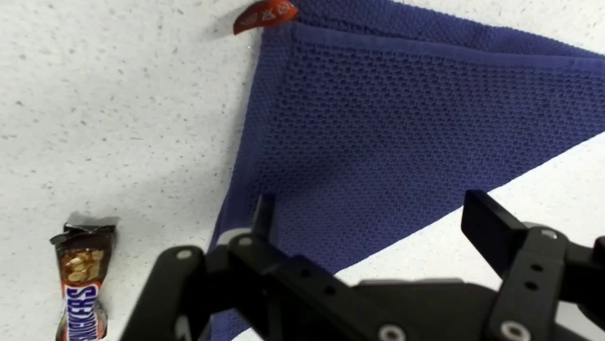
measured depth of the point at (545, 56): 8.3in
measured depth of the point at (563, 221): 14.3in
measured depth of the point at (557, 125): 10.0in
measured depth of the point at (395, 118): 8.5in
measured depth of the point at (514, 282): 3.4in
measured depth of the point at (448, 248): 13.6in
